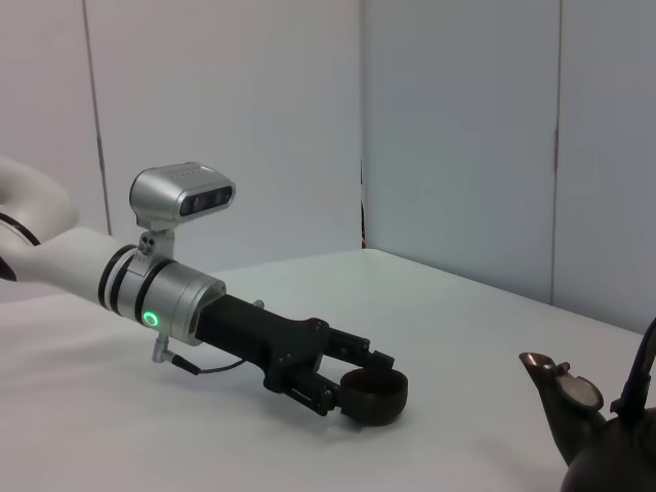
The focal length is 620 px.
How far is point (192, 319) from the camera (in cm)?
46.7
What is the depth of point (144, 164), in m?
0.854
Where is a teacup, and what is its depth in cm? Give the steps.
Pixel: (376, 396)
Edge pixels: (338, 397), (406, 397)
Apparent size = 406 - 338 = 68 px
True size ≈ 5.0 cm
Distance from the camera = focal length · true size / apparent size = 620 · 5.0 / 68 = 45.6 cm
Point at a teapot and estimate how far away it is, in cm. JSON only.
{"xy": [615, 462], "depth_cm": 27.2}
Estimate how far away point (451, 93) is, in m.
0.824
